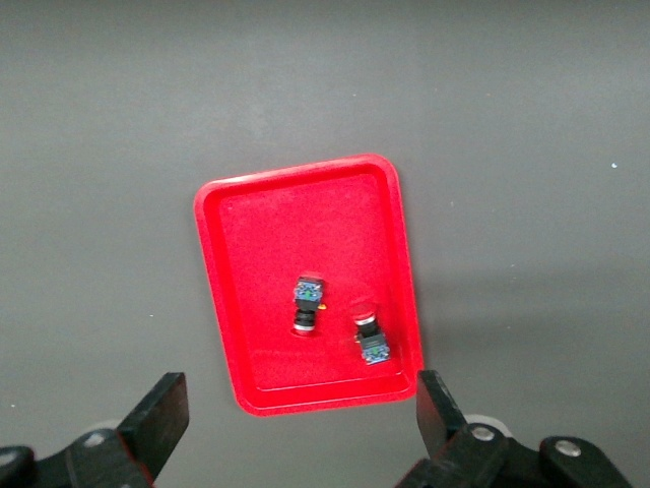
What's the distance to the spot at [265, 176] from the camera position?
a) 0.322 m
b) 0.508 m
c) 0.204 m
b
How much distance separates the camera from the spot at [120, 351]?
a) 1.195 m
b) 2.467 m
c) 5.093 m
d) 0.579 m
d
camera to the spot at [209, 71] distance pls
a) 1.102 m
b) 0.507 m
b
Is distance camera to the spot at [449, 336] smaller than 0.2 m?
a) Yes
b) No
b
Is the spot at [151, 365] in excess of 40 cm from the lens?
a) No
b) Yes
b
